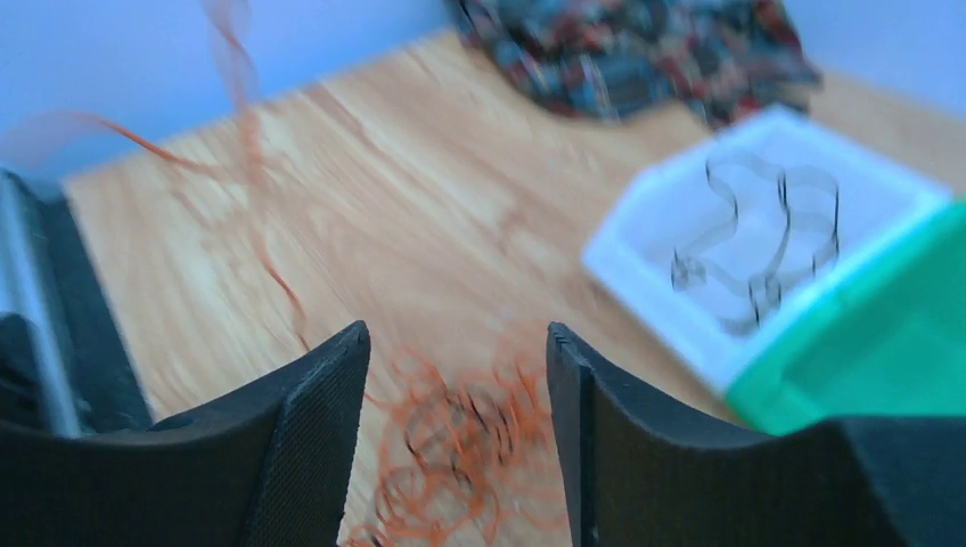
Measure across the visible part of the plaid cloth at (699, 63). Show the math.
Actual size ≈ 34.3 cm
Edge pixels: (497, 63), (809, 63)
Apparent size = 809 - 497 = 312 px
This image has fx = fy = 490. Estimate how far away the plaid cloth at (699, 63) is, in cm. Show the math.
Depth = focal length * actual size / apparent size = 490 * 34.3 / 312 = 53.9 cm
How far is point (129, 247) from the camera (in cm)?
39.8
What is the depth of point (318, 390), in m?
0.10
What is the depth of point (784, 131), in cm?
34.7
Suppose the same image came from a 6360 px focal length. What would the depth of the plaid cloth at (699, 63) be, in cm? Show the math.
Depth = focal length * actual size / apparent size = 6360 * 34.3 / 312 = 699.2 cm
